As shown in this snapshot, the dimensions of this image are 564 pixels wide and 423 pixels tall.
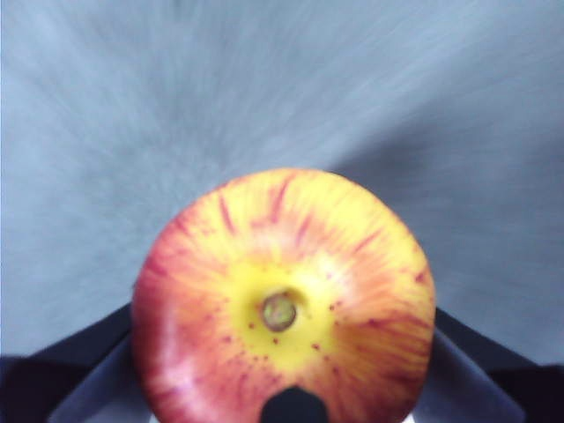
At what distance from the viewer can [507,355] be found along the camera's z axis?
89mm

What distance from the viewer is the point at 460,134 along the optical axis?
0.168m

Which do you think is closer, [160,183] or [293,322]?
[293,322]

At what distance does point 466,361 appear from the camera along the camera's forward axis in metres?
0.098

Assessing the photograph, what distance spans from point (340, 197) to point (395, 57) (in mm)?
104

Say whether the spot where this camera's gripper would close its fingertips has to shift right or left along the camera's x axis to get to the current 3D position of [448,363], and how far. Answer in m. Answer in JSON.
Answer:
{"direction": "right", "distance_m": 0.040}

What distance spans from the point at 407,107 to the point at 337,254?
0.106 meters

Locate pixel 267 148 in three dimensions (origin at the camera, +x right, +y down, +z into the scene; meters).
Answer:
(-0.010, -0.027, 0.175)

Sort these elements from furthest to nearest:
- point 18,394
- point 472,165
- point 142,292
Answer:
point 472,165, point 142,292, point 18,394

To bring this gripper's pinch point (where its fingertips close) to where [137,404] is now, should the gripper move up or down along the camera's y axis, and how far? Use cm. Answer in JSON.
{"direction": "down", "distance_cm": 2.2}

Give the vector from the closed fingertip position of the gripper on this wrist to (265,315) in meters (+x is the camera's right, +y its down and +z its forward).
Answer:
(-0.005, -0.003, -0.048)

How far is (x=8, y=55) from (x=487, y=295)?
0.240 m

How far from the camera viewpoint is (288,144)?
174 millimetres

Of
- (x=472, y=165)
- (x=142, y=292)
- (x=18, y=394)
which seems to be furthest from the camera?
(x=472, y=165)

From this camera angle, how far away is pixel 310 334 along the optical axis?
8.5cm

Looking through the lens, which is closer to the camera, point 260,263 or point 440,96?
point 260,263

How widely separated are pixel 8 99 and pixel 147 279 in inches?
5.82

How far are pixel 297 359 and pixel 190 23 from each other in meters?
0.153

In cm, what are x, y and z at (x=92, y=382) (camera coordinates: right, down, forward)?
(-4.5, 4.0, 9.2)

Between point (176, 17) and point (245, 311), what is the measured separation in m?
0.146

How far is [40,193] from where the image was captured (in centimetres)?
18.2

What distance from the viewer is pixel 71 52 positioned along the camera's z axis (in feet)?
0.590

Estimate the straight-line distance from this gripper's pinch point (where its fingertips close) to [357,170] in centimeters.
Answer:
6.5

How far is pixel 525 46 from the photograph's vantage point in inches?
6.49

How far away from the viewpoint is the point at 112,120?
0.587 feet

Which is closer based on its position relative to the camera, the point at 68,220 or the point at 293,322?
the point at 293,322

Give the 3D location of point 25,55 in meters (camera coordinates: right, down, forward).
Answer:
(-0.120, -0.071, 0.181)
